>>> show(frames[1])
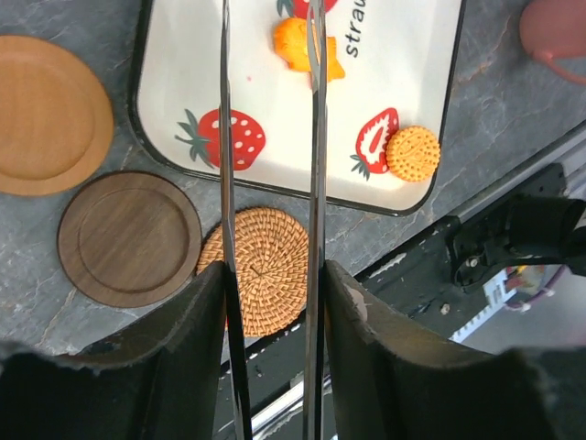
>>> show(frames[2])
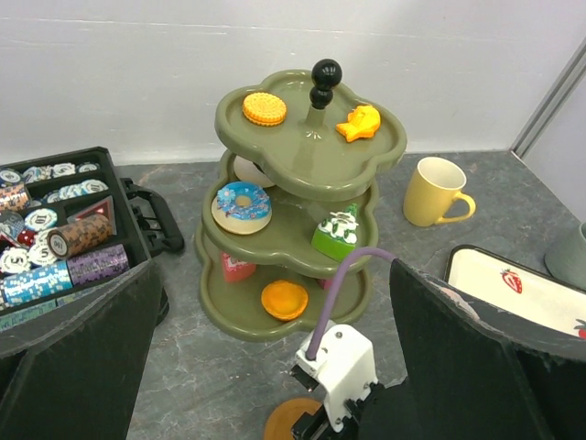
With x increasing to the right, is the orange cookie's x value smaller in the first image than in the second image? no
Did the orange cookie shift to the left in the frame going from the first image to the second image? yes
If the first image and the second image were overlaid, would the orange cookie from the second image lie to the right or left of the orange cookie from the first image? left
